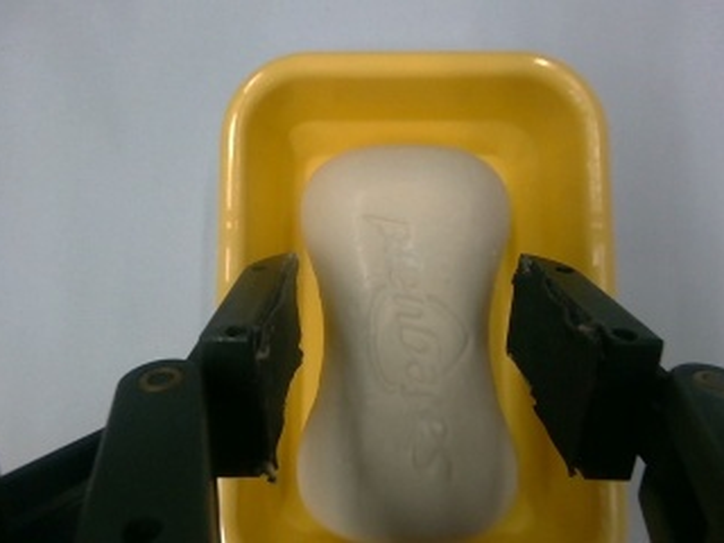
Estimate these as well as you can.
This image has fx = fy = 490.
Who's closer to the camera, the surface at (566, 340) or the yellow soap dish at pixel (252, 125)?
the surface at (566, 340)
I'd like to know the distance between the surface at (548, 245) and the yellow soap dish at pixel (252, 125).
3.2 inches
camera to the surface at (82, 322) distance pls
5.9 inches
